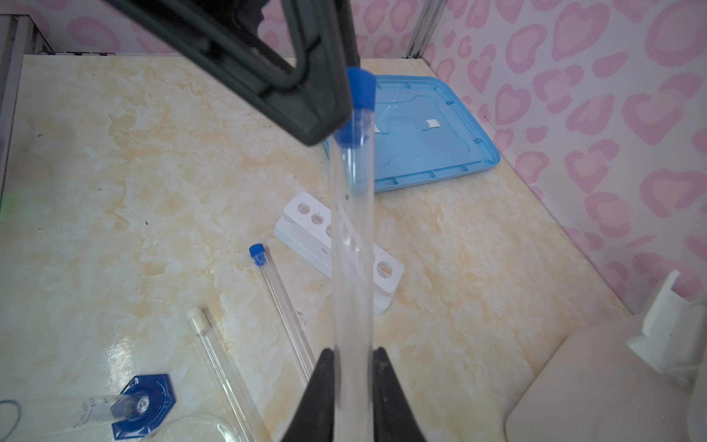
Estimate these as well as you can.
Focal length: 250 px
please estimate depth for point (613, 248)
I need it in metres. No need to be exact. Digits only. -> 0.41
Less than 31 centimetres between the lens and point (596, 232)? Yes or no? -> No.
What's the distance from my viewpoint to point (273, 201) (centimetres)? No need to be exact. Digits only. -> 32
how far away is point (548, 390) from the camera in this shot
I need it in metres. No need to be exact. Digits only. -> 0.25
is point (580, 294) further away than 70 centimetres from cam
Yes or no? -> No.
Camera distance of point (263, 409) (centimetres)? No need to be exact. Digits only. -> 22
